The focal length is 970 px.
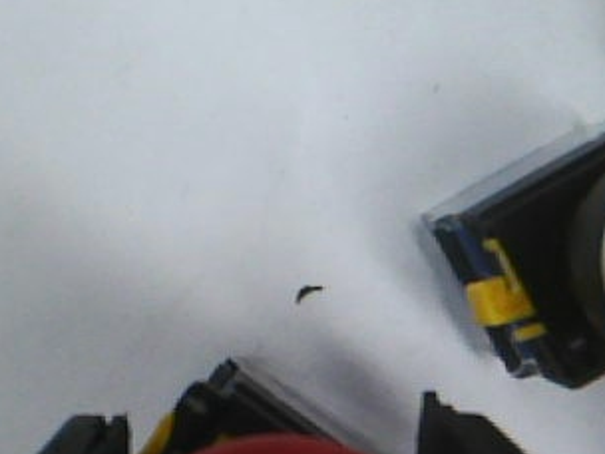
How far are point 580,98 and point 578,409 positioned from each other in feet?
0.18

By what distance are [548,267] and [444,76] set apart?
1.77 inches

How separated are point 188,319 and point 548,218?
2.44 inches

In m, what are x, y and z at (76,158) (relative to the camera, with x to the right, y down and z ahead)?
(-0.038, -0.012, 0.163)

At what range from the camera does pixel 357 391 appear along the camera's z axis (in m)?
0.17

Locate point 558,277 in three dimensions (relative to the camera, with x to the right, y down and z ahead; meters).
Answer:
(0.037, 0.007, 0.142)

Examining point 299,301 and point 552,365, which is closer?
point 552,365

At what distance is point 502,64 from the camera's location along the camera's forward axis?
17.4 cm

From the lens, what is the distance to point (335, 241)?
170 millimetres

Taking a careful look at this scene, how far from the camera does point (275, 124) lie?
0.17 metres

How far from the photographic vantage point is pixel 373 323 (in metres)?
0.17

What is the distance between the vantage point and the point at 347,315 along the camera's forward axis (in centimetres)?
17.0

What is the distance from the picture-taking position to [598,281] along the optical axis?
11.6cm

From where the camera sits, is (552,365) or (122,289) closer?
(552,365)

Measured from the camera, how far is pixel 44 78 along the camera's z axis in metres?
0.16

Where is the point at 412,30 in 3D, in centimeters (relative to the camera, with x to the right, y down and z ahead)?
(1.9, -3.4, 17.1)

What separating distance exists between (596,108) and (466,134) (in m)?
0.02

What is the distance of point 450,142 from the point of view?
0.17 m
